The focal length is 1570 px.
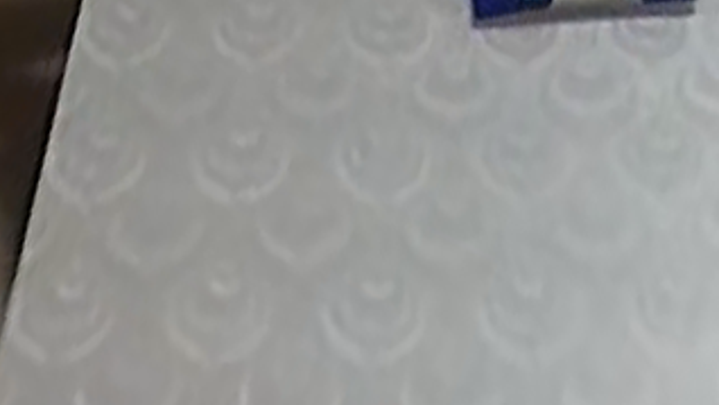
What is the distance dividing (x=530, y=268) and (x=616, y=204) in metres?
0.056

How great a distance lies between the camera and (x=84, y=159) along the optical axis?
0.802m

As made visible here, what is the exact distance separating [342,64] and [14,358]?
0.227m

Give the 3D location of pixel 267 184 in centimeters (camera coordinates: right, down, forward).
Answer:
(-4.4, -0.9, 77.3)

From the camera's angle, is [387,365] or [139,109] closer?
[387,365]

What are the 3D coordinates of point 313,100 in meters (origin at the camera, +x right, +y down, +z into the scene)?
(-0.024, -0.053, 0.819)

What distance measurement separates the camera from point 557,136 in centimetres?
78.9

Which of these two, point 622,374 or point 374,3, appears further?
point 374,3

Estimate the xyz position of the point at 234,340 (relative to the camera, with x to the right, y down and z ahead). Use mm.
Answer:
(-55, 61, 714)

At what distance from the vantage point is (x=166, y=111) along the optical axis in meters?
0.818

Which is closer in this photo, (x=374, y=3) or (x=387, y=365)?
(x=387, y=365)

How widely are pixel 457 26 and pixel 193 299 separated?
0.222 metres

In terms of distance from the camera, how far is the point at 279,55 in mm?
840

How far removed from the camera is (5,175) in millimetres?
1772

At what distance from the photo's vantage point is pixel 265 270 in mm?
750

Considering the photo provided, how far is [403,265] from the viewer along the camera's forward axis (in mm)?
744

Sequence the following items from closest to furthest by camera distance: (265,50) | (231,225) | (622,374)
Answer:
(622,374) → (231,225) → (265,50)

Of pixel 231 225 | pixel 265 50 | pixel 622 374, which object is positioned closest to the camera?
pixel 622 374

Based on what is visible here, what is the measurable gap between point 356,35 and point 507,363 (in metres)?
0.227

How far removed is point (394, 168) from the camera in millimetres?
782

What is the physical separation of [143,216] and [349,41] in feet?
0.505

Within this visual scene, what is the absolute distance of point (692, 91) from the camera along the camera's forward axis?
31.63 inches

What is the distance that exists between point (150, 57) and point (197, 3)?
0.136 ft
